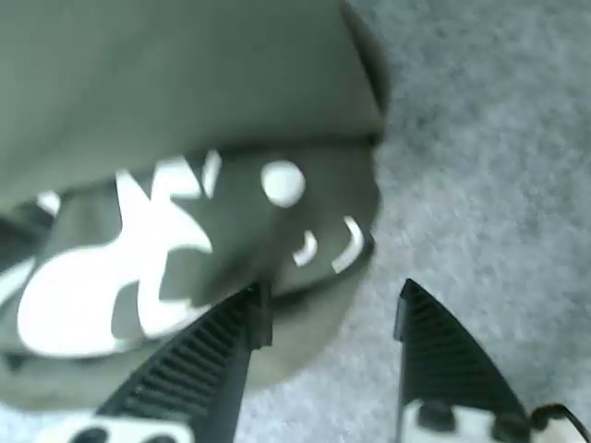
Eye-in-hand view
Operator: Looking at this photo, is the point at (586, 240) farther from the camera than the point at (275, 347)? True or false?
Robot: True
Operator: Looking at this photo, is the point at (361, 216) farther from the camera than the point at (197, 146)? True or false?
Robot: True
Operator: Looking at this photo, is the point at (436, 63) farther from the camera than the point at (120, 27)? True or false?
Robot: True
